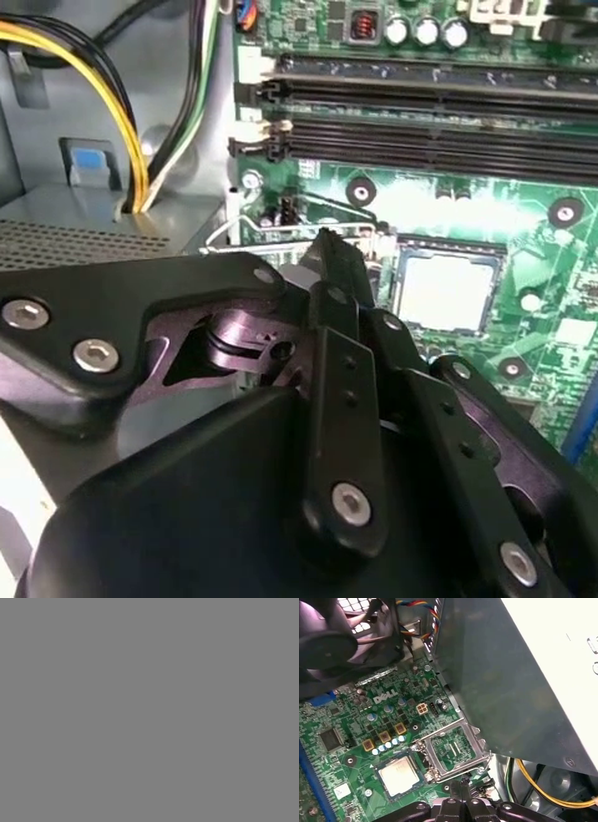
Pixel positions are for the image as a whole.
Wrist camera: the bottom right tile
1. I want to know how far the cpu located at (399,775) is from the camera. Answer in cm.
Roughly 19.2 cm from the viewpoint.
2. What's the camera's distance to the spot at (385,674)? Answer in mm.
Roughly 210 mm from the viewpoint.
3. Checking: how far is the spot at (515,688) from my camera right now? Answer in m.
I'd estimate 0.104 m.
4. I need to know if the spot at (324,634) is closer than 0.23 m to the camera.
yes
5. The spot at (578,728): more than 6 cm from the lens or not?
yes
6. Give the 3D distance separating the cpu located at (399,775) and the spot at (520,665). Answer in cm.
That's roughly 16.0 cm.
